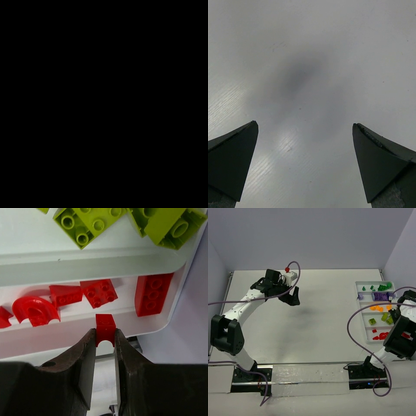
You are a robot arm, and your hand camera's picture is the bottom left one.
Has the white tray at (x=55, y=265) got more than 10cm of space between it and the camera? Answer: Yes.
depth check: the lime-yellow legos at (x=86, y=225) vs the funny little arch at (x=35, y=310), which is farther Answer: The funny little arch.
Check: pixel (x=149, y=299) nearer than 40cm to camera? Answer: Yes.
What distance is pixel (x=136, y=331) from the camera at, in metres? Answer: About 0.213m.
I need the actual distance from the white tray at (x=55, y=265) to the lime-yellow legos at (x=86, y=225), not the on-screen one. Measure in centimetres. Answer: About 4.9cm.
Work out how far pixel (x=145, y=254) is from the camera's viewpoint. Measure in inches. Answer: About 7.0in.
